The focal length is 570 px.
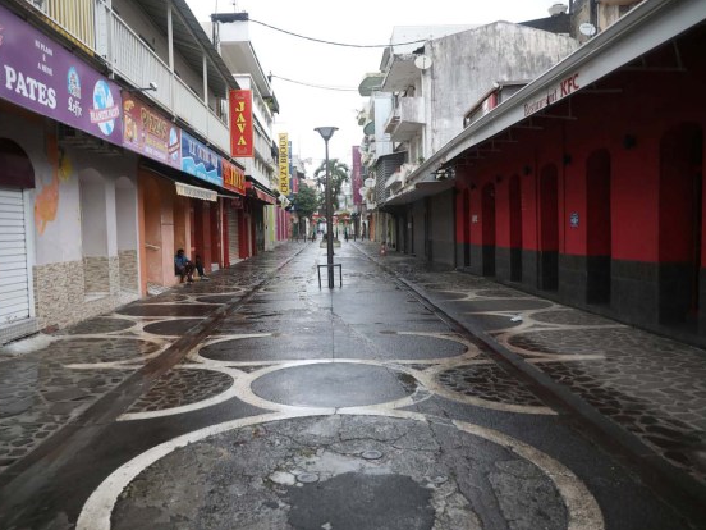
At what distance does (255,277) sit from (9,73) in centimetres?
1400

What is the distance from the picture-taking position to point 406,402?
554 centimetres

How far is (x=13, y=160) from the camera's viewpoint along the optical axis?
8349 millimetres

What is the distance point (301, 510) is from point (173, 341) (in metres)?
5.99

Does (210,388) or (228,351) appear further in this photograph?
(228,351)

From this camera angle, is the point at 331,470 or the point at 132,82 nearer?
the point at 331,470

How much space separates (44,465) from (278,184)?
47.0 m

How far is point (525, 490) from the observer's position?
3.69 meters

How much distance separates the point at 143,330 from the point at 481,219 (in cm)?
1257

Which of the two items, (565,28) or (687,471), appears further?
(565,28)

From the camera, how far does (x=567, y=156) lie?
11935 millimetres

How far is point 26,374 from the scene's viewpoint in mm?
6692

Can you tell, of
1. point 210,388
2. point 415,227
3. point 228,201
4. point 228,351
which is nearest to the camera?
point 210,388

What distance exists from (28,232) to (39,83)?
2743 mm

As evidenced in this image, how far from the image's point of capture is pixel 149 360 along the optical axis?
753 cm

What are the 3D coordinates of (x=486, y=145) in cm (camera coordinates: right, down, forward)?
(364, -326, 1571)

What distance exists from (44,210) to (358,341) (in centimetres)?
567

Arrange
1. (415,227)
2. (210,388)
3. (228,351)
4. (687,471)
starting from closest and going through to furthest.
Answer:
(687,471) → (210,388) → (228,351) → (415,227)

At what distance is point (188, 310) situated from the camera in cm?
1213

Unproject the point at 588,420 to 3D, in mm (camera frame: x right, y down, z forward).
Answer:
(2060, 1359, 5046)

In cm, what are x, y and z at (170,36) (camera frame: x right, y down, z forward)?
(-424, -531, 1315)

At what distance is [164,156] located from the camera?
1309cm

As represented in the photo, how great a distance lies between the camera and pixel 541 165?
13.6 m
